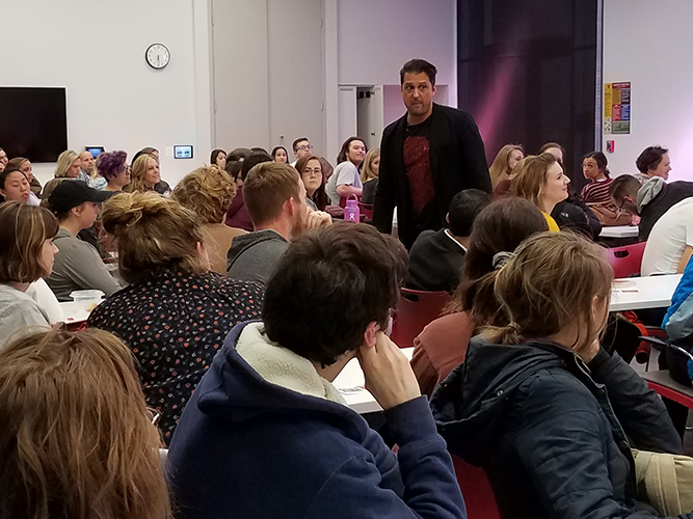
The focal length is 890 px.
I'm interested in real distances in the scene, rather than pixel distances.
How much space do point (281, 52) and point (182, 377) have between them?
1135cm

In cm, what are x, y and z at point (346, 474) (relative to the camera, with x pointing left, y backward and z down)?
(0, -145, 35)

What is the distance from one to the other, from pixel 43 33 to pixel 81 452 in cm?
1162

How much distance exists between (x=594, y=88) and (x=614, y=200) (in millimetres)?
4244

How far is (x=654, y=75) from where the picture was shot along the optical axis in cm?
1128

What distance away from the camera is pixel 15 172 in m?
6.42

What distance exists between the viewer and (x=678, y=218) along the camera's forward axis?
16.8 feet

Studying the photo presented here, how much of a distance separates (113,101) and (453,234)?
9.13 meters

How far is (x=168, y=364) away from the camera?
2.43 meters

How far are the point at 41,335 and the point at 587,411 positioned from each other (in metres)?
1.10

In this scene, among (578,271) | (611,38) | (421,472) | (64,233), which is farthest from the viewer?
(611,38)

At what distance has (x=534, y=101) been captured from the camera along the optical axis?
13.0 metres

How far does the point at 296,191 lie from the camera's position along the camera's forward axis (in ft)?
12.7

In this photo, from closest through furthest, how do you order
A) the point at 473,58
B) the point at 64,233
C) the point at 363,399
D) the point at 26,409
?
the point at 26,409 → the point at 363,399 → the point at 64,233 → the point at 473,58

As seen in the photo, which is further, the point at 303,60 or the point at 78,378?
the point at 303,60

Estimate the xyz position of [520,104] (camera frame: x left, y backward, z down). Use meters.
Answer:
(-2.58, -13.32, -2.31)

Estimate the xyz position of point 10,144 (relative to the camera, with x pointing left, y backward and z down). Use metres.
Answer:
(4.41, -11.59, -1.51)

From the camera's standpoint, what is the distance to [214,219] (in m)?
4.79

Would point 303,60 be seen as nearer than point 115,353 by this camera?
No

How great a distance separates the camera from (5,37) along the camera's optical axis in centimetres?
1153

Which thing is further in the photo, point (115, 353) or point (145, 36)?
point (145, 36)

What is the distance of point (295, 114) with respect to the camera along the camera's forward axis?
44.4 feet

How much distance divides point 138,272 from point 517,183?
2906 millimetres
